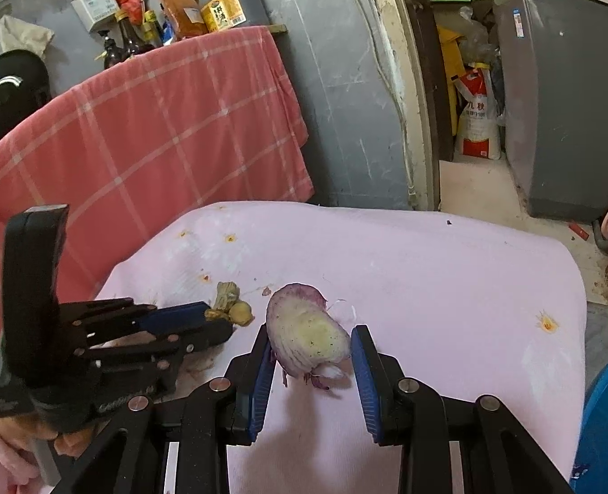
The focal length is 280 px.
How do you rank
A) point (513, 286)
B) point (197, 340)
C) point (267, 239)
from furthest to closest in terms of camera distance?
point (267, 239) > point (197, 340) > point (513, 286)

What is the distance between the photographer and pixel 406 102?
0.49 m

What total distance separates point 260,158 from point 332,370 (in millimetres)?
447

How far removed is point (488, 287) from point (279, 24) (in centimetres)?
62.1

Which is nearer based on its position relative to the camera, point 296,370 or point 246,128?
point 296,370

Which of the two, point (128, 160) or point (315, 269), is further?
point (128, 160)

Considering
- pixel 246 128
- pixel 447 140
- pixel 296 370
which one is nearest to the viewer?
pixel 296 370

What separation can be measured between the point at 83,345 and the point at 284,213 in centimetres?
21.6

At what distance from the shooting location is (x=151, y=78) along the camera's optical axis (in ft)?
0.92

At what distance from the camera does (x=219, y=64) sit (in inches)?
14.30

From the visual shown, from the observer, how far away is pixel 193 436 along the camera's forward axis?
52 mm

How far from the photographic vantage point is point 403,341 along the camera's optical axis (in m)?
0.13

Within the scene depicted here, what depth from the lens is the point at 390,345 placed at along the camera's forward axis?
0.13 meters

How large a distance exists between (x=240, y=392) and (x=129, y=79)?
38.1cm

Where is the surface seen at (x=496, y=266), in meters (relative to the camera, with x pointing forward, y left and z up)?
(0.148, -0.125, -0.011)

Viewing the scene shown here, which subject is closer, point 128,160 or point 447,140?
point 128,160

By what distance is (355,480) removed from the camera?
85 mm

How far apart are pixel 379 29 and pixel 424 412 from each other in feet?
1.96

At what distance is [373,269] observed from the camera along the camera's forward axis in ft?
0.60

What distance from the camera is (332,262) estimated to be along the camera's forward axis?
0.668 ft

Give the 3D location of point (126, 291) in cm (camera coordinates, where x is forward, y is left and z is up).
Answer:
(24.4, 18.6, -4.4)

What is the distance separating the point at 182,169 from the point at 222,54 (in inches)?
8.30

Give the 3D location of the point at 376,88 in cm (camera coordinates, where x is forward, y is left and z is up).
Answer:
(49.6, -14.9, 33.4)
